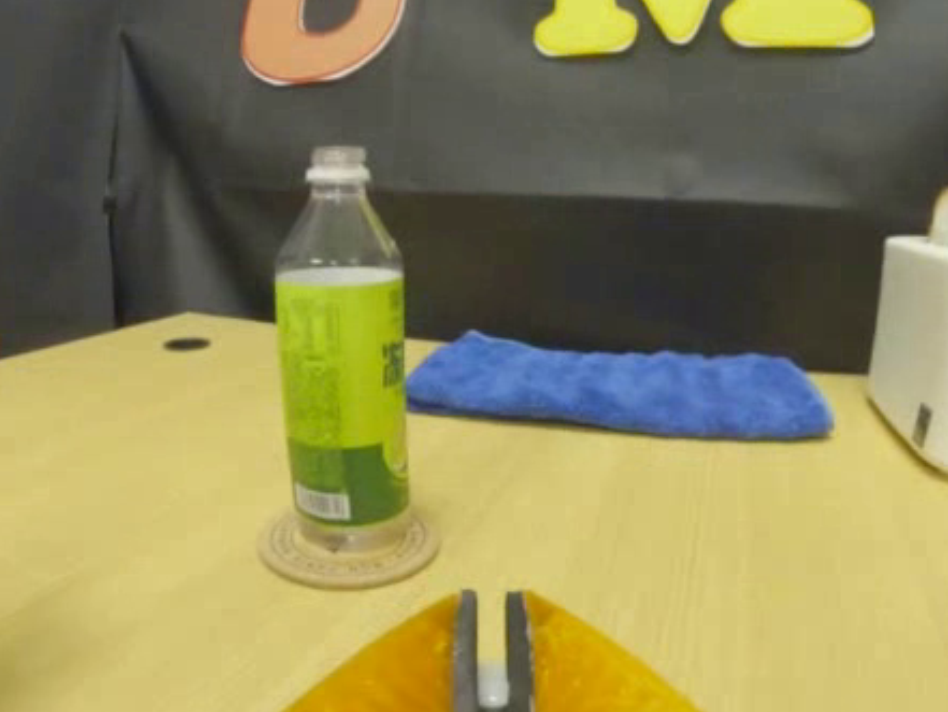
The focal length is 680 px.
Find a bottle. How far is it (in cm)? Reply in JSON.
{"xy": [338, 257], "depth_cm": 28.6}
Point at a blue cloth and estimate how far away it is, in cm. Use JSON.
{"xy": [643, 392], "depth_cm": 54.3}
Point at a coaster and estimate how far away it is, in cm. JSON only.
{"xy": [329, 568], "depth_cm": 29.7}
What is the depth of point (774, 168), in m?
0.604
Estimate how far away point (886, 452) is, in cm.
43.4
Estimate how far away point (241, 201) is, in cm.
89.7
